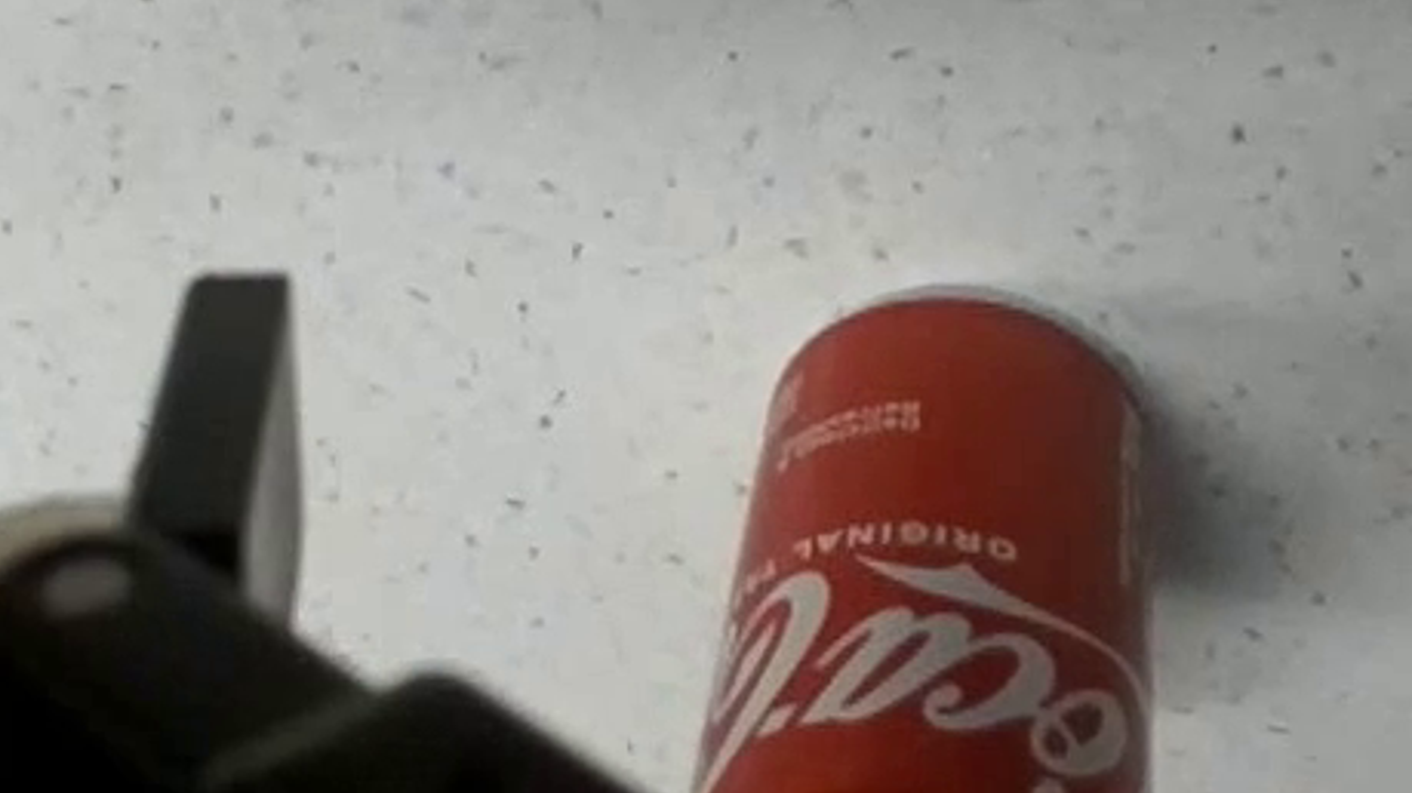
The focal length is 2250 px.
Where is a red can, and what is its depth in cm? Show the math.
Position in the image: (939, 597)
Endpoints: (736, 576), (1142, 576)
Span in the image = 1142 - 736 = 406 px
Real span ≈ 5.3 cm
Depth = focal length × real span / span in the image = 2250 × 5.3 / 406 = 29.4 cm
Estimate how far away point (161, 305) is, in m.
0.37
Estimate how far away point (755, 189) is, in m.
0.33
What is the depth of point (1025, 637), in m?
0.28
